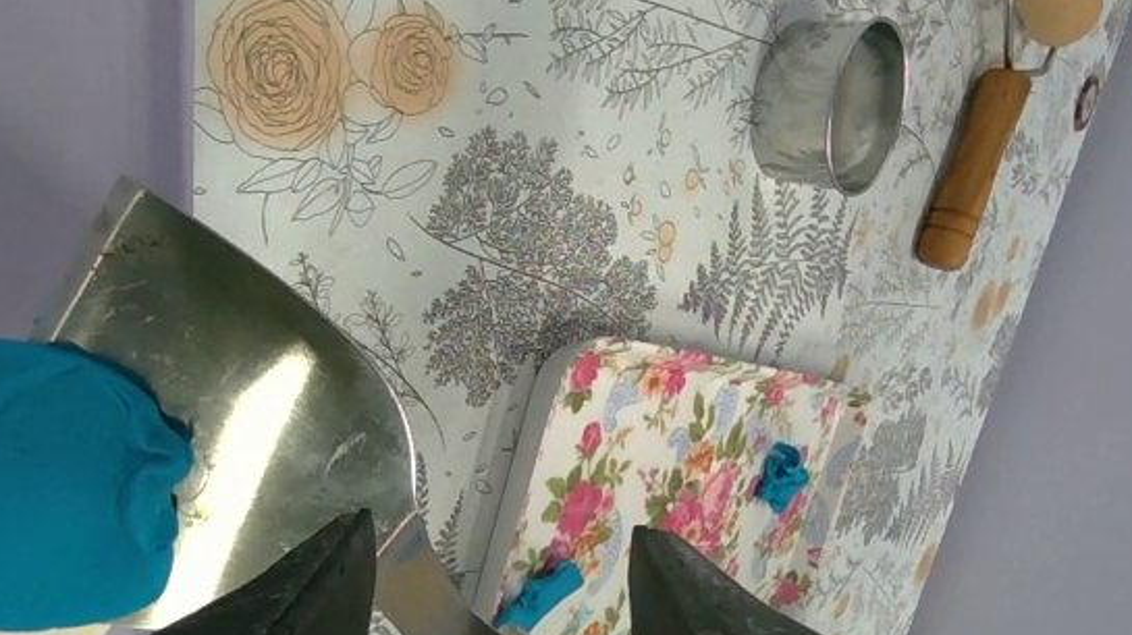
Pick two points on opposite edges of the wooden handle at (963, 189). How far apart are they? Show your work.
Real size ≈ 11.7 cm
Edges: (935, 266), (1009, 69)
Size in pixels = √((1009 − 935)² + (266 − 69)²) = 210 px
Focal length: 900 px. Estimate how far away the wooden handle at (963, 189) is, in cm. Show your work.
Distance from the camera = focal length × real size ÷ size in pixels = 900 × 11.7 ÷ 210 = 50.1 cm
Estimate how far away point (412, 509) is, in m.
0.173
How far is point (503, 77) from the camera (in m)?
0.269
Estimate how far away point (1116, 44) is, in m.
0.706
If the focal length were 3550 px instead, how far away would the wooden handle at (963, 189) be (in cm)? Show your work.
Distance from the camera = focal length × real size ÷ size in pixels = 3550 × 11.7 ÷ 210 = 197.8 cm
